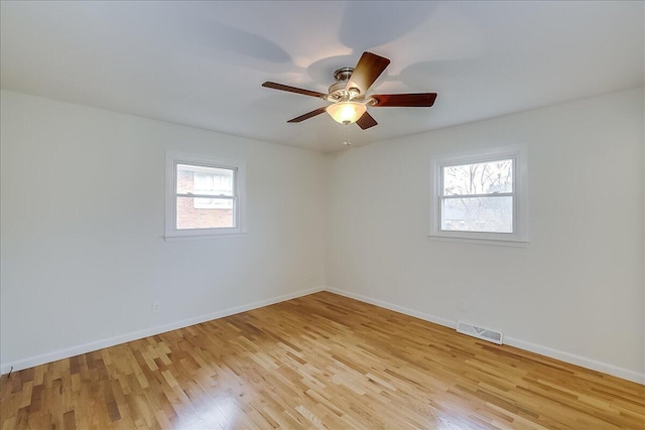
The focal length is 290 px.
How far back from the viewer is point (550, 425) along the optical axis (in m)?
1.93

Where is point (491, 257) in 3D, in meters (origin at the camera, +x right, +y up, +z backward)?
(1.91, -0.48, -3.26)

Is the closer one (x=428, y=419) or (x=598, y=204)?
(x=428, y=419)

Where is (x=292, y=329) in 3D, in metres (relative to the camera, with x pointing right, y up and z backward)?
(-0.36, -1.40, -3.49)

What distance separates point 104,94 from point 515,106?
12.9 ft

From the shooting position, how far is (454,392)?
2277 millimetres

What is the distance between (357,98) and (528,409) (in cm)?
257

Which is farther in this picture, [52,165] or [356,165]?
[356,165]

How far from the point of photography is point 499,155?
320 cm

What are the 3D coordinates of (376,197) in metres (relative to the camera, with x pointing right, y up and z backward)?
(0.83, 0.26, -4.43)

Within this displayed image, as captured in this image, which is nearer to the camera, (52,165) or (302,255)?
(52,165)

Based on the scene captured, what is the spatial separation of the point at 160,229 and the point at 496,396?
3680 millimetres

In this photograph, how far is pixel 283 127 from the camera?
363 centimetres

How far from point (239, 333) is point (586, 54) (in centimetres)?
397

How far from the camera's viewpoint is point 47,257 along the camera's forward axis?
8.98 feet

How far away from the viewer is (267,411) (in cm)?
206

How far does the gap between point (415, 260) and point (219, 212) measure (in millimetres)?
2780

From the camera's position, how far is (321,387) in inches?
91.8

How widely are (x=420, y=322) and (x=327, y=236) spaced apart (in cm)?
218

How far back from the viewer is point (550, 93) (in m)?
2.56

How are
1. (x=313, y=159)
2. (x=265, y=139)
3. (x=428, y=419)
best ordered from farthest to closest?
(x=313, y=159) → (x=265, y=139) → (x=428, y=419)

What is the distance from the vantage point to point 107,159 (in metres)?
3.05

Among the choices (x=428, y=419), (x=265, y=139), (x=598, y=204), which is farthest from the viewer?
(x=265, y=139)
